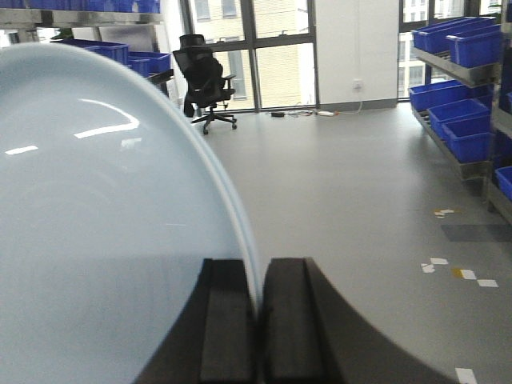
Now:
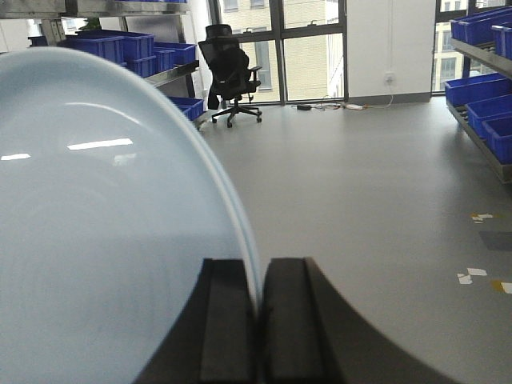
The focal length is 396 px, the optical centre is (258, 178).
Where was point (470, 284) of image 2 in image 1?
[432, 272]
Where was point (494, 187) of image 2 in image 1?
[455, 185]
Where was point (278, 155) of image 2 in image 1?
[253, 160]
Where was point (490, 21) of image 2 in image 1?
[447, 31]
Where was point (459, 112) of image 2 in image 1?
[422, 116]
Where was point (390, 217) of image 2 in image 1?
[361, 214]
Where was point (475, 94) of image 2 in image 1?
[436, 99]
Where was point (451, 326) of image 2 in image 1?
[417, 309]
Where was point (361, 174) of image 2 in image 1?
[333, 176]
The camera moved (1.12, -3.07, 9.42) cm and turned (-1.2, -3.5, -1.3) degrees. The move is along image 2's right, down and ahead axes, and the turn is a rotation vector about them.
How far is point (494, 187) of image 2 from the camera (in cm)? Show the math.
Same point in image 1: (455, 185)
Lens distortion: small
Corrected for the turn = (455, 185) rotated by (1.2, 3.5, 1.3) degrees = (486, 182)
Disparity in x = 486 - 494 = -8 px, too small to triangulate
Depth by eye: about 236.1 cm
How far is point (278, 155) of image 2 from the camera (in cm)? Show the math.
Same point in image 1: (253, 160)
Lens distortion: small
Corrected for the turn = (253, 160) rotated by (1.2, 3.5, 1.3) degrees = (278, 152)
Disparity in y = 152 - 155 = -3 px, too small to triangulate
Depth by eye: about 331.9 cm
